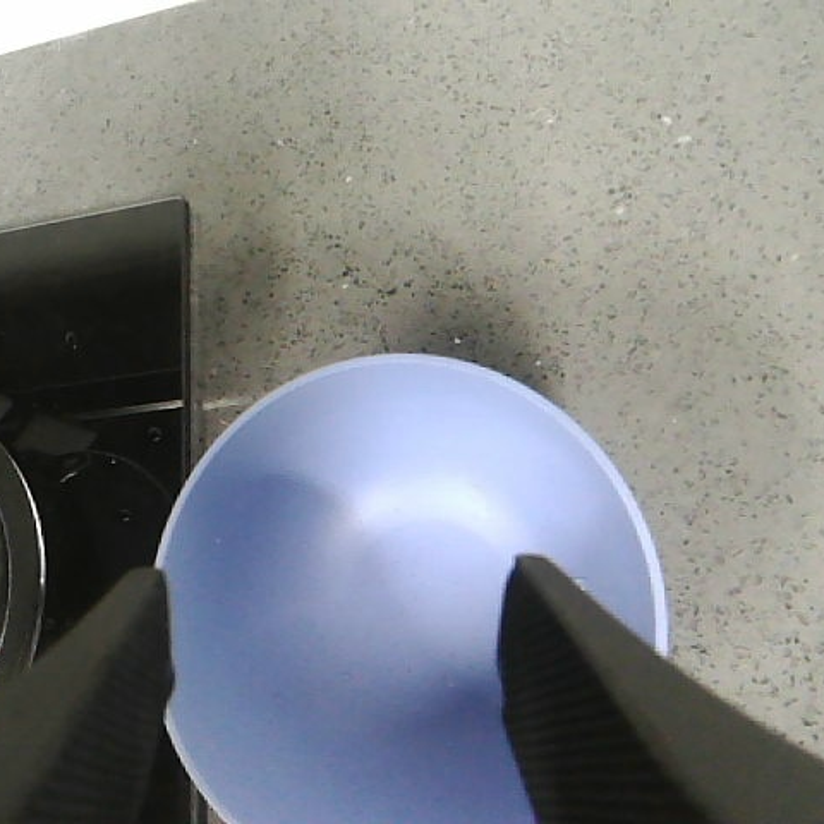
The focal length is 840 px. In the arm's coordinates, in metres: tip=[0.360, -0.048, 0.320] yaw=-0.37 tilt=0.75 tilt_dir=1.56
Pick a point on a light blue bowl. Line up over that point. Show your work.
Light blue bowl: pixel (347, 531)
Where the gripper would land: (518, 655)
Error right in the image ≈ -0.056 m
Error up in the image ≈ 0.045 m
Image right, in the arm's axes = (cos(yaw), sin(yaw)) = (cos(-0.37), sin(-0.37)) = (0.932, -0.362)
Image up, in the arm's axes = (-sin(yaw), cos(yaw)) = (0.362, 0.932)
Move = error right × image right + error up × image up = -0.056 × (0.932, -0.362) + 0.045 × (0.362, 0.932) = (-0.036, 0.062) m
Target = tip + move = (0.360, -0.048) + (-0.036, 0.062) = (0.324, 0.014) m
Distance to move = √((-0.036)² + 0.062²) = 0.072 m
Already lined up (within 0.02 m)? 0.072 ≥ 0.02, so no
